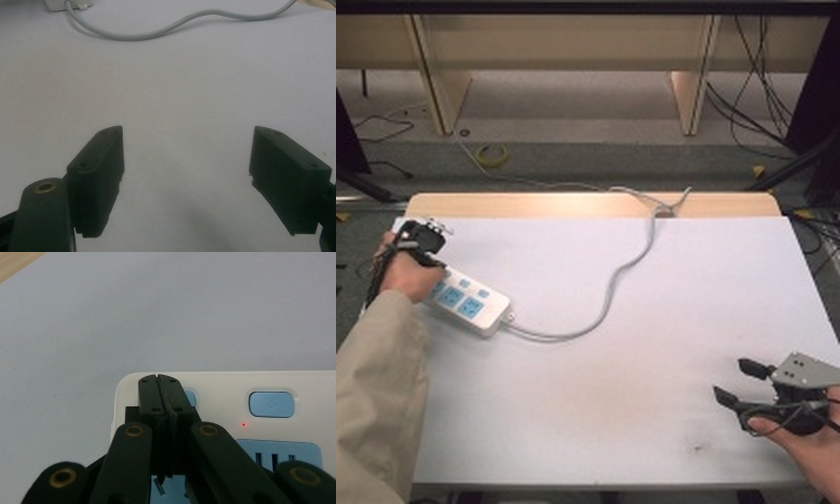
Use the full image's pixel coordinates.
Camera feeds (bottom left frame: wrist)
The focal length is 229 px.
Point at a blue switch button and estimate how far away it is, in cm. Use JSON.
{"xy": [272, 404], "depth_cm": 10.1}
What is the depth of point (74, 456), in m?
0.150
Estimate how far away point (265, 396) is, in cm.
10.3
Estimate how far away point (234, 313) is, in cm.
14.4
